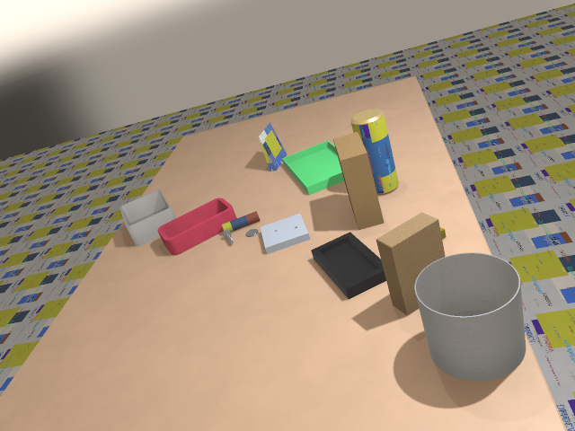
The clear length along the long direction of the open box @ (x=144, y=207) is 112 millimeters.
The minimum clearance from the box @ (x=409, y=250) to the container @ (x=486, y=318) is 38 millimeters.
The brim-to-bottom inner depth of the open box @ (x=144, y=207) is 41 millimeters.
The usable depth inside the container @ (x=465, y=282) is 76 millimeters.
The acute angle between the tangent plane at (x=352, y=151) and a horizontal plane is 1 degree.
